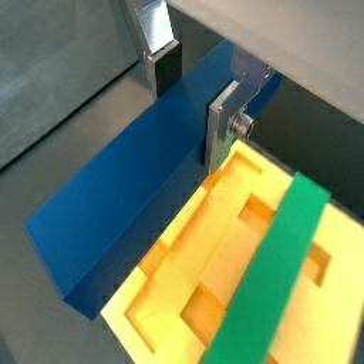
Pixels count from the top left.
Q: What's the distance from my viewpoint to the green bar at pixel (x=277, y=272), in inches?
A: About 7.7in from the camera.
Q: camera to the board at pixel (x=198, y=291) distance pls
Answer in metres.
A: About 0.235m from the camera.
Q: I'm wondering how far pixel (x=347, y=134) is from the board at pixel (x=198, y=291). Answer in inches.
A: Roughly 9.1in.
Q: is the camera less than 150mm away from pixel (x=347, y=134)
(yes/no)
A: No.
